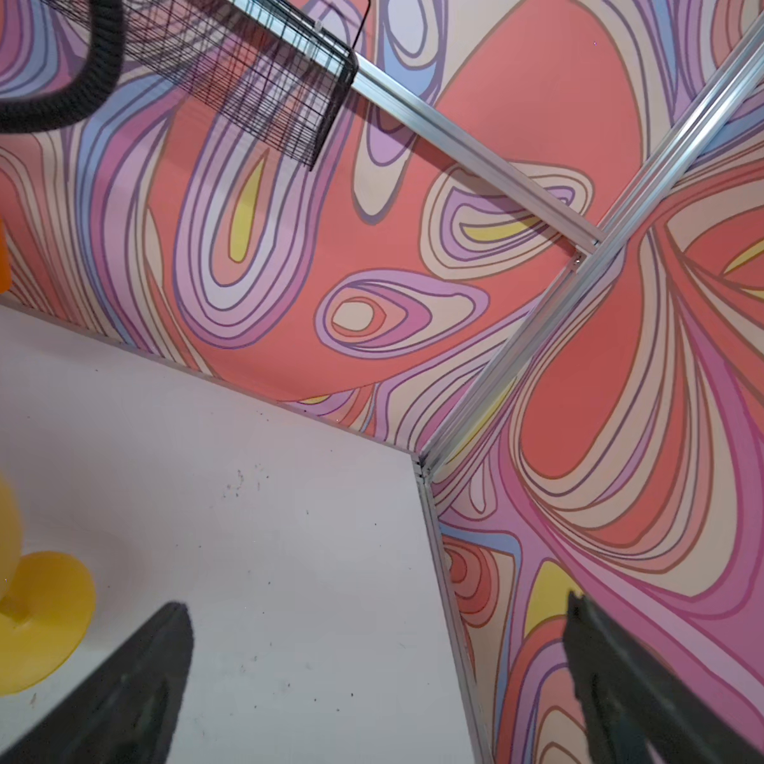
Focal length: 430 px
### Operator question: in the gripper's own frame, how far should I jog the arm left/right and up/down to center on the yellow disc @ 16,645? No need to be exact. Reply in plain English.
Move the gripper 209mm to the left and 159mm down.

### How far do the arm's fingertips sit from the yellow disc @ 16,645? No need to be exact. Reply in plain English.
282mm from the fingertips.

